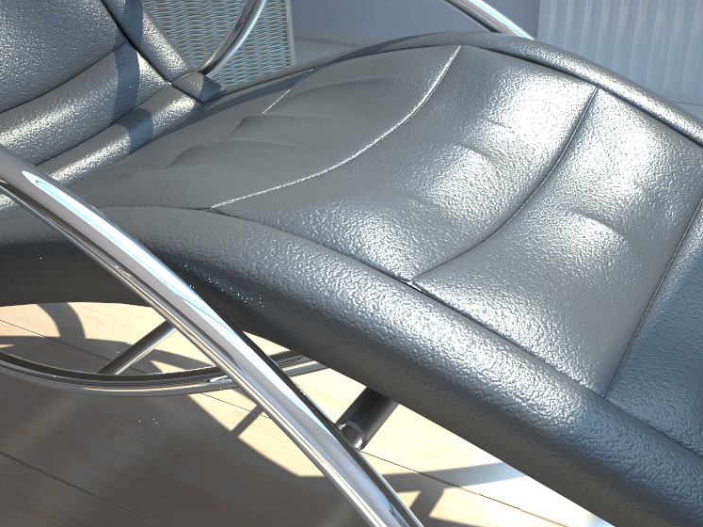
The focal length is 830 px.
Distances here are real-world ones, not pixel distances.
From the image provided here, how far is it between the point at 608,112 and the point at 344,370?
0.57 metres

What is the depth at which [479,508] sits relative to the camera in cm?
114

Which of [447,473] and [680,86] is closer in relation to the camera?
[447,473]

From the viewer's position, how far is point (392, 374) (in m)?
0.63

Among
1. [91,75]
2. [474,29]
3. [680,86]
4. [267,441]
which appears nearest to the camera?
[267,441]

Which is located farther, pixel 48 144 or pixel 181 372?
pixel 48 144

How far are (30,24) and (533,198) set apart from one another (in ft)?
2.95

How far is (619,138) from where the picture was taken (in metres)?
1.00

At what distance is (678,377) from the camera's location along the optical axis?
70 cm

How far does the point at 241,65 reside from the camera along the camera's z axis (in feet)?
8.00

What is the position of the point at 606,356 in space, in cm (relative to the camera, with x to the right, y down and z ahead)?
(22, 8, 70)

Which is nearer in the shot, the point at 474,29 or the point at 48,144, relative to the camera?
the point at 48,144

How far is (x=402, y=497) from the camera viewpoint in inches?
46.0

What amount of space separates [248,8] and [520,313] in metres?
0.92

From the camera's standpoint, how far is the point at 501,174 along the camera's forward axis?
0.91 metres

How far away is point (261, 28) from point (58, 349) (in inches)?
49.3

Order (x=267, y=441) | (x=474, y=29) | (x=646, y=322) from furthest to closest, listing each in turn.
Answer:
1. (x=474, y=29)
2. (x=267, y=441)
3. (x=646, y=322)

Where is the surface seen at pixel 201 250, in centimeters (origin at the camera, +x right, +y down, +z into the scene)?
(-12, -1, 69)

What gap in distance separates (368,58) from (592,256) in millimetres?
514

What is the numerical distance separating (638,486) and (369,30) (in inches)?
103

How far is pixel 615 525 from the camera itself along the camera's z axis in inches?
24.1

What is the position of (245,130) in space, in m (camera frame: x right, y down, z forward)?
(-0.14, -0.17, 1.08)

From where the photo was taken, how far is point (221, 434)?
1305 millimetres
